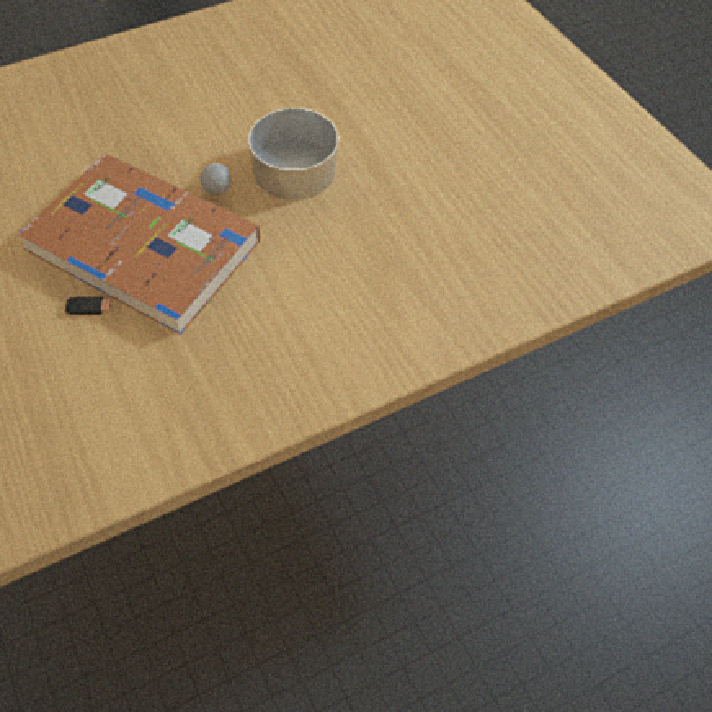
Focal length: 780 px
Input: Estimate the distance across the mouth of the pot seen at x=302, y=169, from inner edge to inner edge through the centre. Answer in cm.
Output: 10.5
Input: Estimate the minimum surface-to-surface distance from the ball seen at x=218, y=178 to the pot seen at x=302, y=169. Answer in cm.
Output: 2.9
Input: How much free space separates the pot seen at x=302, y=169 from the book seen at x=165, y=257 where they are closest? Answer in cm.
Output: 6.6
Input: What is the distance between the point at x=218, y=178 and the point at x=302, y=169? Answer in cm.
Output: 10.3
